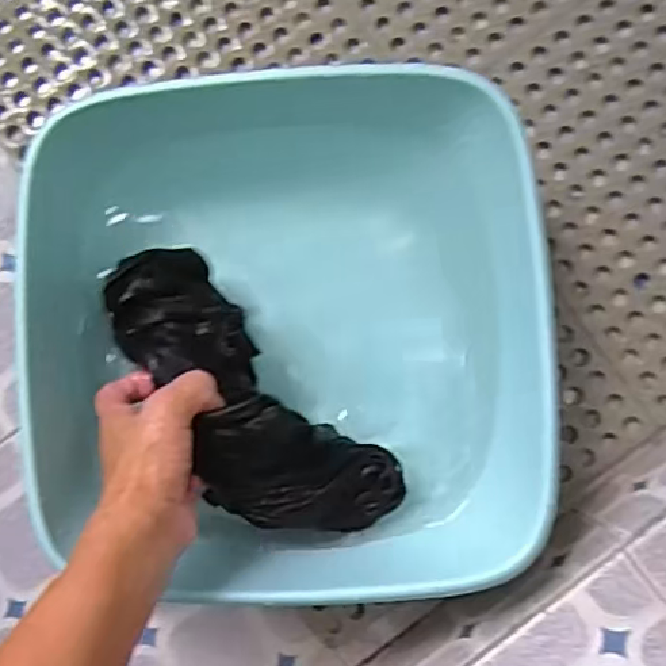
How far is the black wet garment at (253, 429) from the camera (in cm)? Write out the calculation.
Opposite edges: (107, 275), (358, 531)
Actual size ≈ 22.7 cm
Apparent size = sqrt((358 - 107)^2 + (531 - 275)^2) = 359 px
Focal length ≈ 760 px
Distance from the camera = focal length * actual size / apparent size = 760 * 22.7 / 359 = 48.1 cm
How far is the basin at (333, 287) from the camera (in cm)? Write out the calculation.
Opposite edges: (15, 335), (556, 335)
Actual size ≈ 36.7 cm
Apparent size = 556 - 15 = 541 px
Distance from the camera = focal length * actual size / apparent size = 760 * 36.7 / 541 = 51.6 cm
